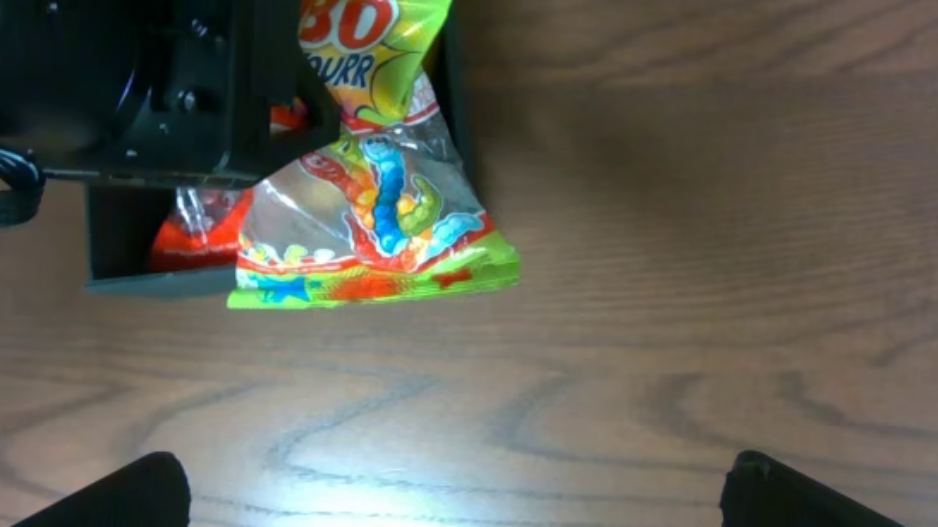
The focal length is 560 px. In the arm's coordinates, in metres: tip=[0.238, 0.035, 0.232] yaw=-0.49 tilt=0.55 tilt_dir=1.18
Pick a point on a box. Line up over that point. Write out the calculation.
Box: at (124, 210)
Spot straight below the gripper: (476, 398)
Gap right in the picture ≈ -0.194 m
Gap up in the picture ≈ 0.104 m
Picture right, in the arm's axes = (cos(yaw), sin(yaw)) = (cos(-0.49), sin(-0.49)) = (0.882, -0.471)
Picture up, in the arm's axes = (-sin(yaw), cos(yaw)) = (0.471, 0.882)
Move = gap right · picture right + gap up · picture up = -0.194 · (0.882, -0.471) + 0.104 · (0.471, 0.882) = (-0.122, 0.183) m
New position = tip + move = (0.238, 0.035) + (-0.122, 0.183) = (0.116, 0.218) m
Distance to move = √((-0.122)² + 0.183²) = 0.220 m
Lined up to begin with (within 0.02 m)? 0.220 ≥ 0.02, so no
